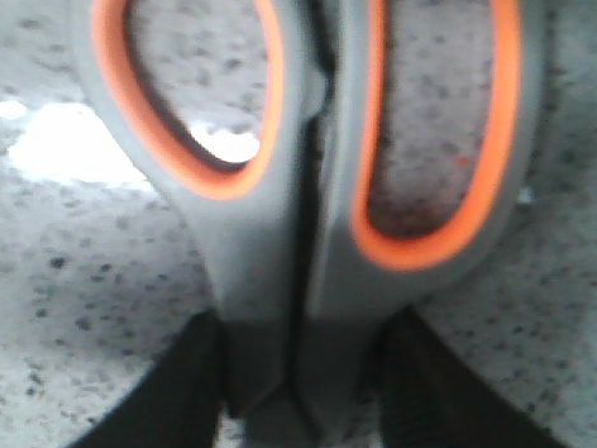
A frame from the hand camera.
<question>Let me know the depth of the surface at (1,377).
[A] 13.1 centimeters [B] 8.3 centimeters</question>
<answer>A</answer>
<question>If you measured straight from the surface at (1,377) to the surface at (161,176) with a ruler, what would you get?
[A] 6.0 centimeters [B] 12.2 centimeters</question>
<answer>A</answer>
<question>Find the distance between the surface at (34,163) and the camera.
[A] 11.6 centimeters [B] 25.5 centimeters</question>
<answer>A</answer>
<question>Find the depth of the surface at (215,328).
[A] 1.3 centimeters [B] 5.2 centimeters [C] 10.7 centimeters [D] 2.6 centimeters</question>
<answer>C</answer>
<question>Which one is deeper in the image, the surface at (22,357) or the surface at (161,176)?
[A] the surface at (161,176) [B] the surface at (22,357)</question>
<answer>B</answer>
